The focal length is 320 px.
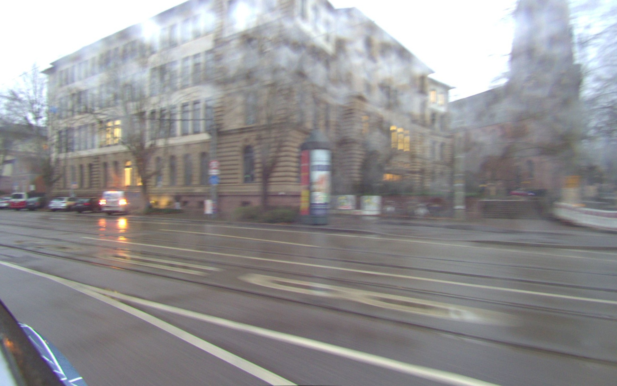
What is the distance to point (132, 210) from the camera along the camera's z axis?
26848 mm

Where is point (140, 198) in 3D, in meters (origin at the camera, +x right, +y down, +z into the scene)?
(-14.27, 0.53, 28.01)

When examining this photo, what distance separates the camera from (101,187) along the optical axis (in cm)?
3859

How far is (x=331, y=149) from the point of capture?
17.8m

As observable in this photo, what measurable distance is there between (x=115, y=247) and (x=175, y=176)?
24548 mm

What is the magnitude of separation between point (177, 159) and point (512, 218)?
94.5ft

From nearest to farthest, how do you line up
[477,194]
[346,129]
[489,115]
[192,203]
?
[477,194] < [489,115] < [192,203] < [346,129]

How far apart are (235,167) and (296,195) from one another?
5.97m

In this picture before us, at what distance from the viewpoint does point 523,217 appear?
21.9 metres

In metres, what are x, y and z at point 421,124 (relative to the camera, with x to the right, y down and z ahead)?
(16.16, -9.02, 44.02)

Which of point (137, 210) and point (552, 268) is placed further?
point (137, 210)

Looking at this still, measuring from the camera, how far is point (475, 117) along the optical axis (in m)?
29.0

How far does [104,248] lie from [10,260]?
78.4 inches

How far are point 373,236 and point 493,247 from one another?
3.99 m

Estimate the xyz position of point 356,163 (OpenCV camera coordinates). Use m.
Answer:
(5.17, -2.72, 31.61)

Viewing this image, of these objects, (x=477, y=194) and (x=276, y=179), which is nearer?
(x=477, y=194)

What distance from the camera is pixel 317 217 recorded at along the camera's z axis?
17.0m

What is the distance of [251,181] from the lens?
1058 inches

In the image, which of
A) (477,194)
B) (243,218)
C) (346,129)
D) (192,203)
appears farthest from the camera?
(346,129)

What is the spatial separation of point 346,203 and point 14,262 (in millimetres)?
20360

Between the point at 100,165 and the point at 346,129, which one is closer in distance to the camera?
the point at 346,129

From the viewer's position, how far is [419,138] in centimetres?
4352

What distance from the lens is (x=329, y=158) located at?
17649mm
